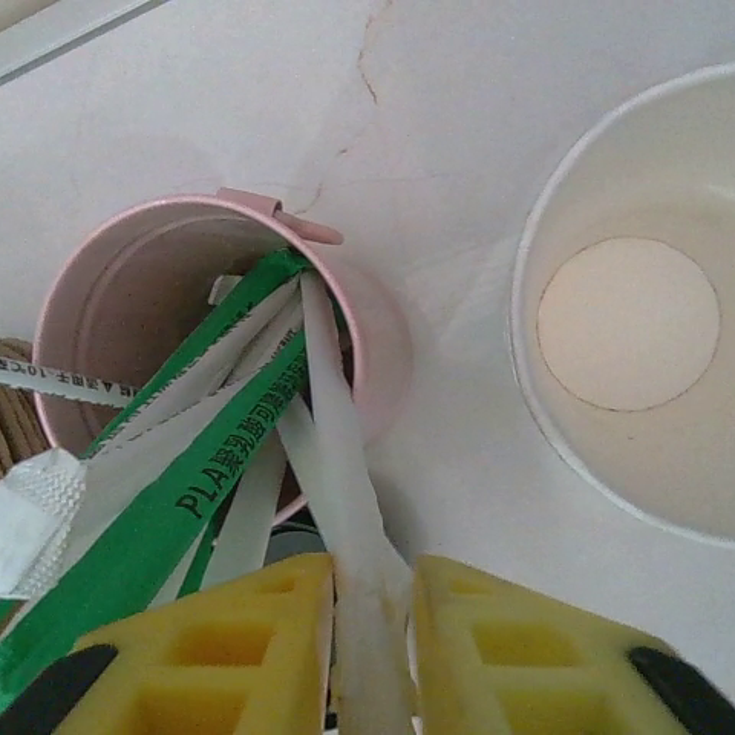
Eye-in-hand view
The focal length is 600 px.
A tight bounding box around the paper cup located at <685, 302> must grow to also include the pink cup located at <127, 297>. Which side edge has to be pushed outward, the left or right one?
left
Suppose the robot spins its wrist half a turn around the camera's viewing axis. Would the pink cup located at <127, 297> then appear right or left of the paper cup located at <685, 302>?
right
